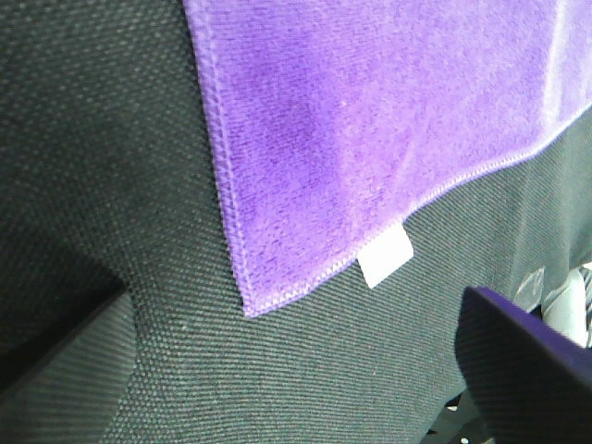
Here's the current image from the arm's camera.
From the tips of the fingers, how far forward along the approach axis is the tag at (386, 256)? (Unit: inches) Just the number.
2.8
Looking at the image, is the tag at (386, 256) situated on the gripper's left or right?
right
